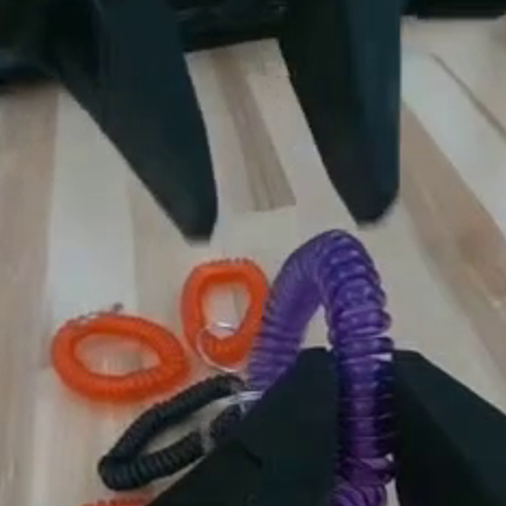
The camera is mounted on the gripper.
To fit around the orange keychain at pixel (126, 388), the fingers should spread 0.058 m.
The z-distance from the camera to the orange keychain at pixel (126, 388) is 0.288 m.
